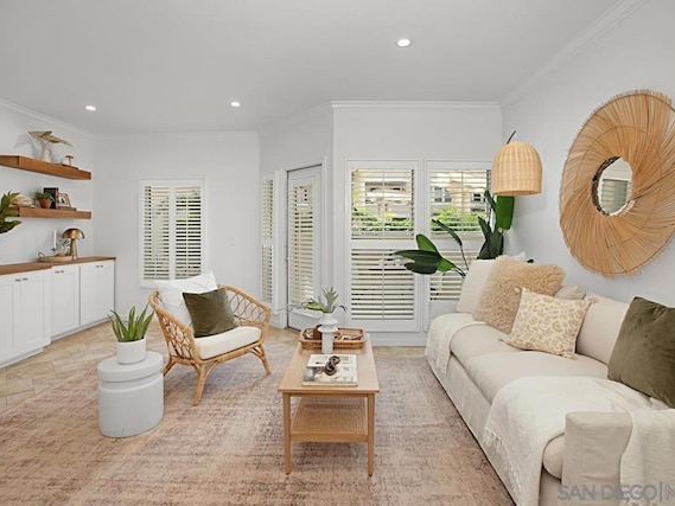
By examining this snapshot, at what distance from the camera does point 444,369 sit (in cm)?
314

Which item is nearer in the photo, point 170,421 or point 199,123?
point 170,421

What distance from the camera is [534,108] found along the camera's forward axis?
153 inches

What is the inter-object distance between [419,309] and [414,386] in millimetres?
1386

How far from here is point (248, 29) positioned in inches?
113

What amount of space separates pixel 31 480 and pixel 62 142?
4.20m

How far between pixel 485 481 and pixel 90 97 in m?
5.04

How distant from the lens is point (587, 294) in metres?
2.84

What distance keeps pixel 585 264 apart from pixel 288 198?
11.5 ft

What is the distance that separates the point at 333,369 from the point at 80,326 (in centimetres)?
431

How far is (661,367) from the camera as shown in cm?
176

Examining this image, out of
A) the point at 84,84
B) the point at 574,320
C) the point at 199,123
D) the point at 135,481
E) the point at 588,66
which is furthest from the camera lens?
the point at 199,123

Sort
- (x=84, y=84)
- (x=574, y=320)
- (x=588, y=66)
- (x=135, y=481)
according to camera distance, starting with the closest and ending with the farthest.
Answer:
(x=135, y=481), (x=574, y=320), (x=588, y=66), (x=84, y=84)

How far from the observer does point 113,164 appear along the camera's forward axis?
5.81 meters

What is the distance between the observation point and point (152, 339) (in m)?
4.84

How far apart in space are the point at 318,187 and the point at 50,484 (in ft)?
12.1

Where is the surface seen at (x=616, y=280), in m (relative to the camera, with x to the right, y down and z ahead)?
(1.96, 0.19, 2.80)

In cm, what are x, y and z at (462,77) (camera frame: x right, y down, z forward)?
(121, -171, 384)

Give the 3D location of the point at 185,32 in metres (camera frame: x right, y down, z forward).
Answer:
(-1.13, -1.64, 2.90)

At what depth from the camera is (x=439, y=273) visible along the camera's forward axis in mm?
4627

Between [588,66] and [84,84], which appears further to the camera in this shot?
[84,84]

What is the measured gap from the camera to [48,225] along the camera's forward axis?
508 cm
